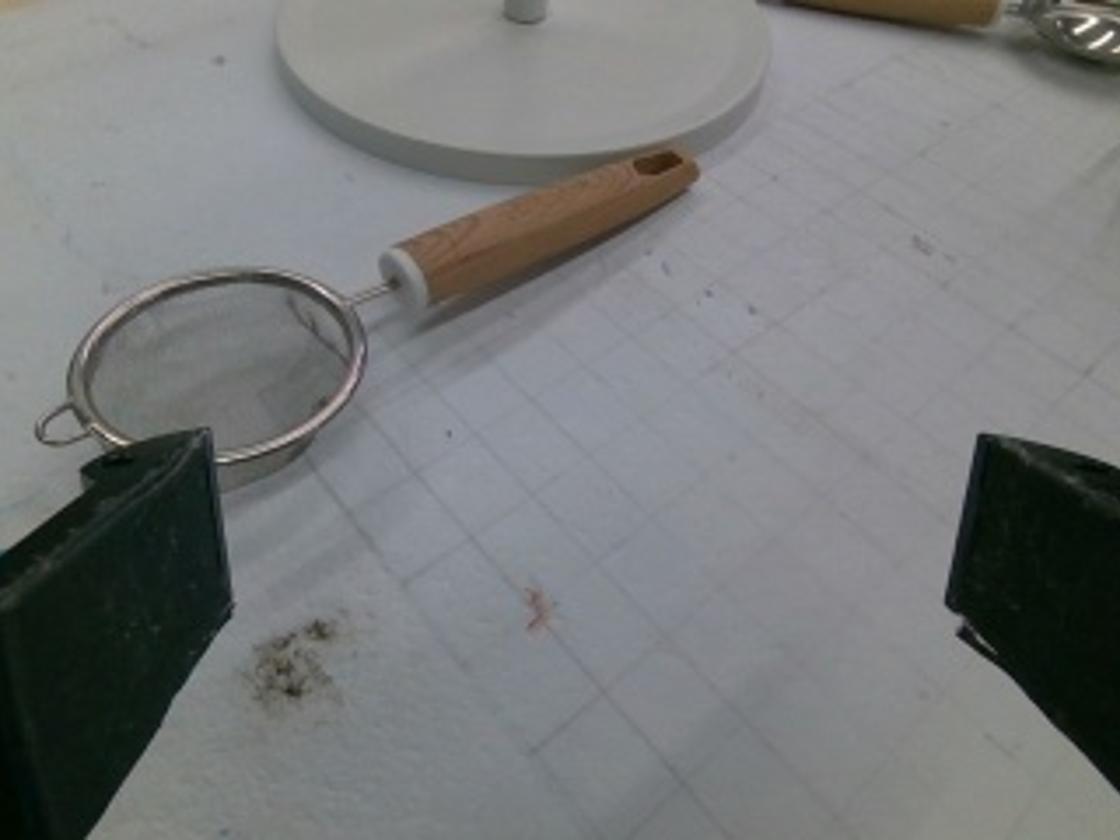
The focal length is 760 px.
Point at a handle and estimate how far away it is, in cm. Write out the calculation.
Position in the image: (523, 232)
Endpoints: (529, 194), (554, 256)
Span in pixels = √((554 - 529)² + (256 - 194)²) = 67 px
Real span ≈ 2.0 cm
Distance from the camera = focal length · real span / span in pixels = 760 · 2.0 / 67 = 22.7 cm
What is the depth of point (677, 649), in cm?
17.0
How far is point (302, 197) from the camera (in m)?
0.262
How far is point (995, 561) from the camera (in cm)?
8.8
